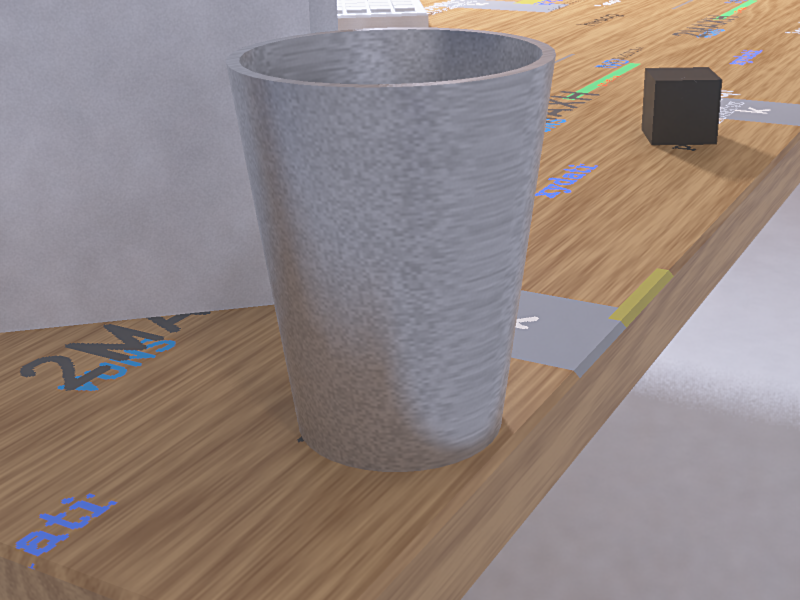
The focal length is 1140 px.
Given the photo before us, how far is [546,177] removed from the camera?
51.0 cm

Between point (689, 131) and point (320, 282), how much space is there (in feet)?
1.132

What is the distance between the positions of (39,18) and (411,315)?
0.155m

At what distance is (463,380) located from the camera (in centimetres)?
27.0

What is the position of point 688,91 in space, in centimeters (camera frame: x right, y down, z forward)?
(13.8, -10.0, 54.7)

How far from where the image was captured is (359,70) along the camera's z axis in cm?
30.0

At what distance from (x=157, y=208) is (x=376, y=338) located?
0.418 feet

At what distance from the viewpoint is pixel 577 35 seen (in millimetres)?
859

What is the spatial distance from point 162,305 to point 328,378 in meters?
0.118

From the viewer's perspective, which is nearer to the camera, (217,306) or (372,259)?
(372,259)

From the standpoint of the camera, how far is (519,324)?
0.359m

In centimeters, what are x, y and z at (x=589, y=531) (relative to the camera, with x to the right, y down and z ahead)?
(29.1, 35.6, 175.4)

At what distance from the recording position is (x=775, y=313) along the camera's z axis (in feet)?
8.265

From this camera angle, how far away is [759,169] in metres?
0.514

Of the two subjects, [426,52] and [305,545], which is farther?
[426,52]

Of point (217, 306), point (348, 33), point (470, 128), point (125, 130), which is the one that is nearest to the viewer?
point (470, 128)

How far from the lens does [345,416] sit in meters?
0.273
